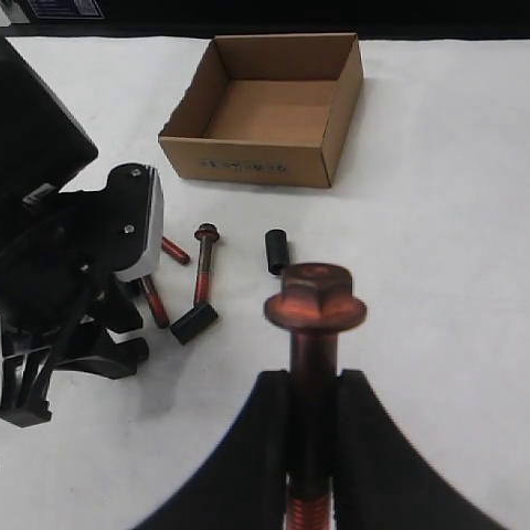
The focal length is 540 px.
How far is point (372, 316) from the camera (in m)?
0.391
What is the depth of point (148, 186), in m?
0.302
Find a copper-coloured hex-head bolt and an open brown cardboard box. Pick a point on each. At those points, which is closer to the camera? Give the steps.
Copper-coloured hex-head bolt: at (315, 314), depth ≈ 9.4 cm
Open brown cardboard box: at (245, 166), depth ≈ 46.5 cm
Compare the depths: 9.4 < 46.5
Answer: copper-coloured hex-head bolt
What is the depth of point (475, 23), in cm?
60.4
